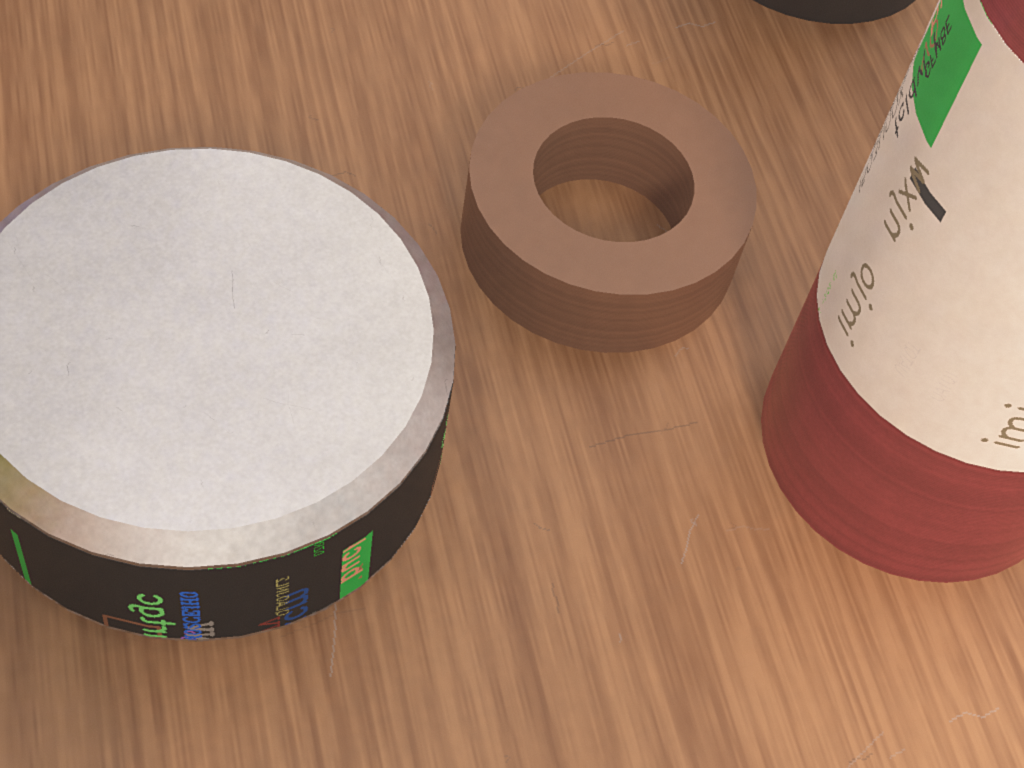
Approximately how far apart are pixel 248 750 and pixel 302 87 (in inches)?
5.82

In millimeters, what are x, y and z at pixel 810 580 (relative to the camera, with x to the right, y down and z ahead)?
(54, 36, 294)

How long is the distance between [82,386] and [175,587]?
35 mm

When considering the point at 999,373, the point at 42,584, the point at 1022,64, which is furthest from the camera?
the point at 42,584

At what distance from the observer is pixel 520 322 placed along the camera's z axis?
0.318 meters

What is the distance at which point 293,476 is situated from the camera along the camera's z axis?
0.254 metres

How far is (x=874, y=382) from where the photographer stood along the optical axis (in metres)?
0.264

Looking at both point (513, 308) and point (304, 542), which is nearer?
point (304, 542)

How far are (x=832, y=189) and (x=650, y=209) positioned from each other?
0.041 meters

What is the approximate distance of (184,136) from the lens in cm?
33.5

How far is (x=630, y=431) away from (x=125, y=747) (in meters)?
0.108

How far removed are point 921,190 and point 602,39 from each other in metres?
0.144

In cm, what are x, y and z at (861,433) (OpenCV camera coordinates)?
(5.9, 0.8, 27.4)

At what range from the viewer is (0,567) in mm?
277

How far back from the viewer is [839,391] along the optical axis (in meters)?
0.274

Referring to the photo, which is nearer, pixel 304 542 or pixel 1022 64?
pixel 1022 64

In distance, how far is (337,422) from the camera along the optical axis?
0.260 meters

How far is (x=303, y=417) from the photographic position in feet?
0.853

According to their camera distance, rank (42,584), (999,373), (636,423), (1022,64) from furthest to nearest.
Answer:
(636,423)
(42,584)
(999,373)
(1022,64)

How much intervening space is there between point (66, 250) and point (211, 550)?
2.41 inches

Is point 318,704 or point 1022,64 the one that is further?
point 318,704

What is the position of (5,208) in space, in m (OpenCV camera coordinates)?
(-0.100, -0.035, 0.320)

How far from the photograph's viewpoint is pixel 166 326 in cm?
26.6
